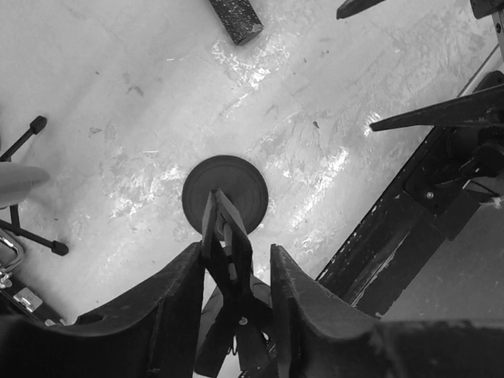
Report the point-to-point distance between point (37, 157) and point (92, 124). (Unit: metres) Looks like 0.078 m.
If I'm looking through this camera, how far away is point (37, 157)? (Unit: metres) The depth is 0.411 m.
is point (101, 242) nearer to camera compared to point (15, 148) Nope
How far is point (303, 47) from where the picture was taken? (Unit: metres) Point (303, 47) sits about 0.424 m away.
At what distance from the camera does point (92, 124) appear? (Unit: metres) It's about 0.412 m away.
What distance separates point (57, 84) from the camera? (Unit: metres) 0.402 m from the camera.
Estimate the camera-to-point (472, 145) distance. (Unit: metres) Maybe 0.412 m.
